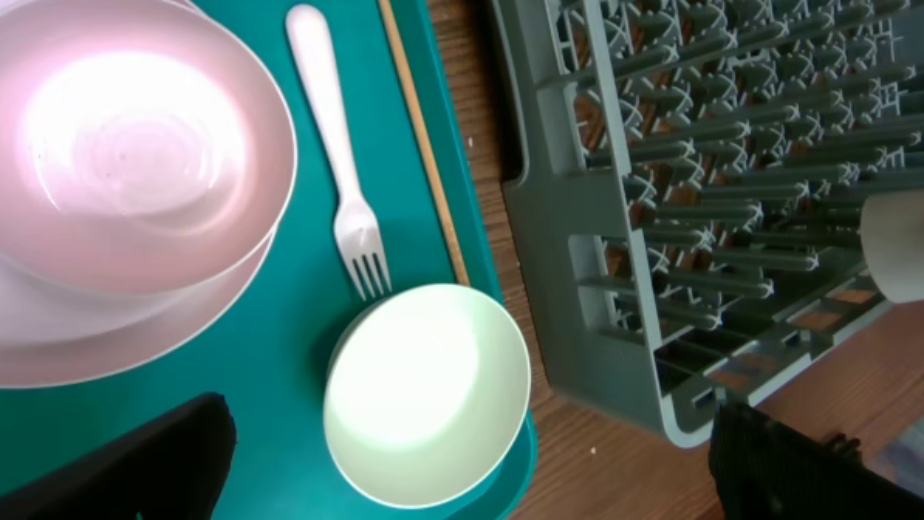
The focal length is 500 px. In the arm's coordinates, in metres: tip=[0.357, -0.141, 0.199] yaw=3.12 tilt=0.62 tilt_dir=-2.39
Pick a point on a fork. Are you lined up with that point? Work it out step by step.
Fork: at (356, 226)
Where the gripper would land if lowered straight down: (301, 289)
Error right in the picture ≈ 0.028 m
Error up in the picture ≈ 0.035 m
Picture right, in the arm's axes = (cos(yaw), sin(yaw)) = (cos(3.12), sin(3.12)) = (-1.000, 0.022)
Picture up, in the arm's axes = (-sin(yaw), cos(yaw)) = (-0.022, -1.000)
Move = error right × picture right + error up × picture up = 0.028 × (-1.000, 0.022) + 0.035 × (-0.022, -1.000) = (-0.029, -0.034) m
New position = tip + move = (0.357, -0.141) + (-0.029, -0.034) = (0.328, -0.175) m
Length of the move = √((-0.029)² + (-0.034)²) = 0.045 m
Lined up (within 0.02 m)? 0.045 ≥ 0.02, so no
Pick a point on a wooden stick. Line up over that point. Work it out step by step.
Wooden stick: at (401, 62)
Where the gripper would land if lowered straight down: (301, 289)
Error right in the picture ≈ 0.054 m
Error up in the picture ≈ 0.129 m
Picture right, in the arm's axes = (cos(yaw), sin(yaw)) = (cos(3.12), sin(3.12)) = (-1.000, 0.022)
Picture up, in the arm's axes = (-sin(yaw), cos(yaw)) = (-0.022, -1.000)
Move = error right × picture right + error up × picture up = 0.054 × (-1.000, 0.022) + 0.129 × (-0.022, -1.000) = (-0.057, -0.128) m
New position = tip + move = (0.357, -0.141) + (-0.057, -0.128) = (0.300, -0.269) m
Length of the move = √((-0.057)² + (-0.128)²) = 0.140 m
Lined up to begin with (within 0.02 m)? 0.140 ≥ 0.02, so no
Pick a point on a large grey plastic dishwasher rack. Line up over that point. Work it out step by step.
Large grey plastic dishwasher rack: at (731, 87)
Where the gripper would land if lowered straight down: (301, 289)
Error right in the picture ≈ 0.304 m
Error up in the picture ≈ 0.143 m
Picture right, in the arm's axes = (cos(yaw), sin(yaw)) = (cos(3.12), sin(3.12)) = (-1.000, 0.022)
Picture up, in the arm's axes = (-sin(yaw), cos(yaw)) = (-0.022, -1.000)
Move = error right × picture right + error up × picture up = 0.304 × (-1.000, 0.022) + 0.143 × (-0.022, -1.000) = (-0.307, -0.136) m
New position = tip + move = (0.357, -0.141) + (-0.307, -0.136) = (0.050, -0.277) m
Length of the move = √((-0.307)² + (-0.136)²) = 0.336 m
Lined up to begin with (within 0.02 m)? 0.336 ≥ 0.02, so no
